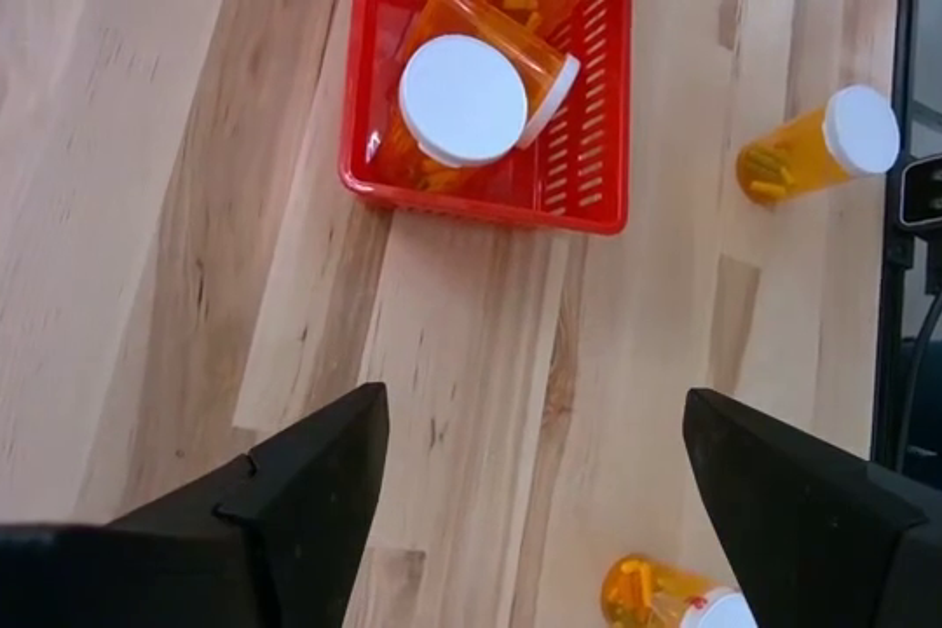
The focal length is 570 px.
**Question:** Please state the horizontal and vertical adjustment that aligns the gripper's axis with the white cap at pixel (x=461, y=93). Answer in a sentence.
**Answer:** To center the white cap at pixel (x=461, y=93) on the tool axis, the gripper moves 2.2 cm to the left and 6.2 cm up.

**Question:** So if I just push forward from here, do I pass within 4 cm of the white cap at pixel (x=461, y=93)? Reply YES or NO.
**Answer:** NO

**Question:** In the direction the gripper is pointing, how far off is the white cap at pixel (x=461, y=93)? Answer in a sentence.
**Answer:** Along where the gripper points, the separation between its tips and the white cap at pixel (x=461, y=93) is 11.3 cm.

